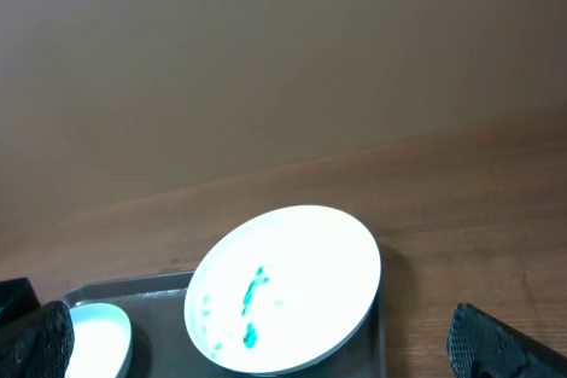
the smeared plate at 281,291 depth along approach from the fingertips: 21.3 cm
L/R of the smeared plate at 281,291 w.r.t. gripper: Right
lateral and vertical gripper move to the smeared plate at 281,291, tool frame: 1.8 cm right and 17.5 cm down
